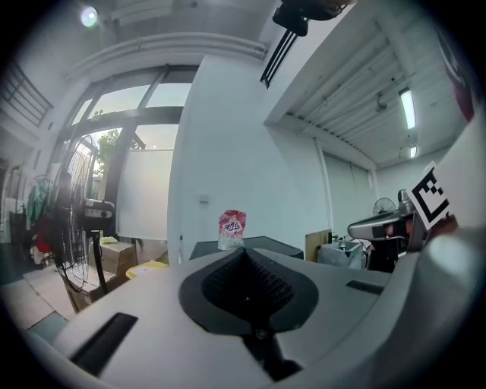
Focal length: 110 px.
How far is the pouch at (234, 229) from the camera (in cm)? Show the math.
Physical size ≈ 19.1 cm
Opposite edges: (218, 229), (244, 230)
Apparent size = √((244 - 218)² + (230 - 229)²) = 26 px
Distance = focal length × physical size / apparent size = 110 × 19.1 / 26 = 80.8 cm
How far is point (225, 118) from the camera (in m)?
1.475
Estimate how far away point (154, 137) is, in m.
1.530
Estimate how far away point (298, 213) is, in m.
1.574
